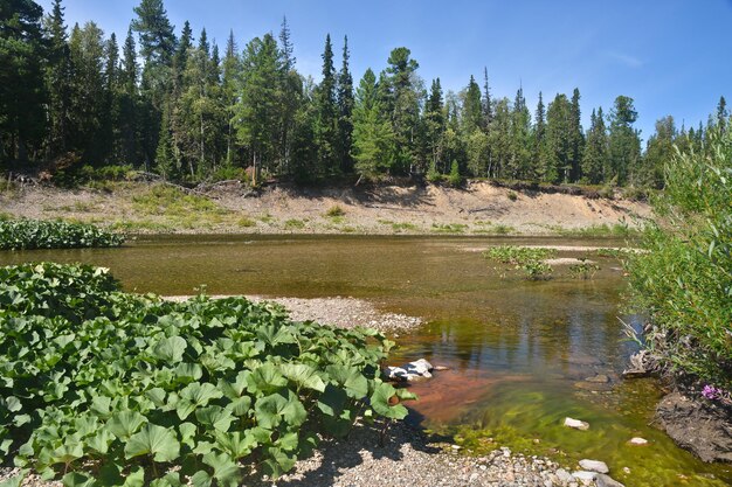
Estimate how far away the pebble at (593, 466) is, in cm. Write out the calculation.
Opposite edges: (578, 462), (608, 468)
Real size ≈ 38.5 cm
Apparent size = √((608 - 578)² + (468 - 462)²) = 31 px
Focal length ≈ 490 px
Depth = focal length · real size / apparent size = 490 · 38.5 / 31 = 608.5 cm
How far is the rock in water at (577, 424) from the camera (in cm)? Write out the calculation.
Opposite edges: (563, 421), (589, 427)
Real size ≈ 39.6 cm
Apparent size = √((589 - 563)² + (427 - 421)²) = 27 px
Depth = focal length · real size / apparent size = 490 · 39.6 / 27 = 718.7 cm
